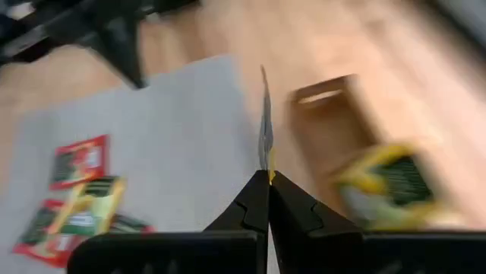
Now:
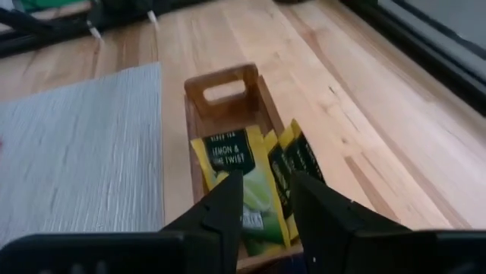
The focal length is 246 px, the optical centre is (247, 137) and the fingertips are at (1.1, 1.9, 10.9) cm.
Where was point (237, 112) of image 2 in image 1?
[325, 111]
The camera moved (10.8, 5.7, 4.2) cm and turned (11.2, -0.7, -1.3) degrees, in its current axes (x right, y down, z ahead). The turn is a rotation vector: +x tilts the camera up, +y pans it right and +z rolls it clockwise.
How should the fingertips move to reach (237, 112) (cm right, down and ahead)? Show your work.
In image 1: (325, 111)
Lens distortion: small
With the camera's turn undone = (325, 111) rotated by (-11.2, 0.7, 1.3) degrees = (328, 161)
Parallax in x = 328 - 237 = 91 px
Pixels from centre = 328 - 247 = 81 px
Depth = (focal length × move right - pixels from centre × move ahead) / parallax = (246 × 10.8 - 81 × 4.2) / 91 = (2656.8 - 340.2) / 91 = 2316.6 / 91 = 25.5 cm
Right of the camera = (x - centre x) × depth / focal length = (237 - 247) × 25.5 / 246 = -1.0 cm
Down from the camera = (y - centre y) × depth / focal length = (112 - 137) × 25.5 / 246 = -2.6 cm
Offset = (right, down, depth) - fingertips = (-1.0, -2.6, 25.5) - (1.1, 1.9, 10.9) = (-2.1, -4.5, 14.6) cm
Would the fingertips close on that exact spot? no
